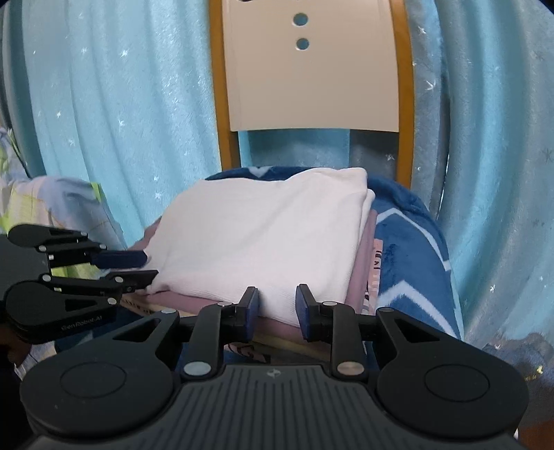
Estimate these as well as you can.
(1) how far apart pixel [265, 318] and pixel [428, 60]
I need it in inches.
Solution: 21.0 inches.
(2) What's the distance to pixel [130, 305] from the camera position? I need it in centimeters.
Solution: 24.8 centimeters.
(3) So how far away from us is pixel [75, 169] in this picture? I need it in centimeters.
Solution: 64.3 centimeters.
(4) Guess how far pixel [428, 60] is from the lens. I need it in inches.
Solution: 13.8 inches.
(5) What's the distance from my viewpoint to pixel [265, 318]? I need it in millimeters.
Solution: 167 millimeters.
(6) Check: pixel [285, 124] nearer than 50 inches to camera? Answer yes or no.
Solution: Yes.
